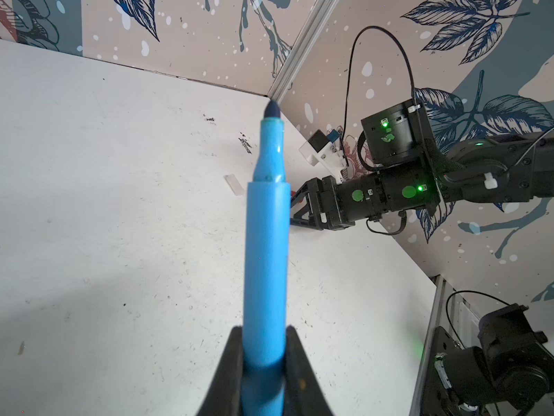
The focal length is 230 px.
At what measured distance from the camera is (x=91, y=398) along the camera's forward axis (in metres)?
0.165

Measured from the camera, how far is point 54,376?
0.160 meters

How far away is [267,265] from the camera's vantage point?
0.222 ft

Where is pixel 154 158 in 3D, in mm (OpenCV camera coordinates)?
(-185, -69, 338)

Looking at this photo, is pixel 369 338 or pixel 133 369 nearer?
pixel 133 369

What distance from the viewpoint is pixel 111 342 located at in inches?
7.45

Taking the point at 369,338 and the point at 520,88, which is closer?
the point at 369,338

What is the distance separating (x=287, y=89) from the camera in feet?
2.691

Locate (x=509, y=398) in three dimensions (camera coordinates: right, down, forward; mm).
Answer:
(284, 219, 311)

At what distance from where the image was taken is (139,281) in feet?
0.749

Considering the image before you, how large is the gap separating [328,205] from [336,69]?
1.805ft

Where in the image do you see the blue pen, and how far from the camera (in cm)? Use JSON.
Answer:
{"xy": [267, 252], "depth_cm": 6.8}

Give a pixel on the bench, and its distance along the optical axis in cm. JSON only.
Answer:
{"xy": [74, 180], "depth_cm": 25.1}

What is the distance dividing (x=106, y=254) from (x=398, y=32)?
75.0 cm

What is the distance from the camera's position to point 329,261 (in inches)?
16.70

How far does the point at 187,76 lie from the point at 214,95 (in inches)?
3.70

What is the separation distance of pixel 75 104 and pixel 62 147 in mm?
91

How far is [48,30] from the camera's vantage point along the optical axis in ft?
1.198

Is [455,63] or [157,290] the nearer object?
[157,290]
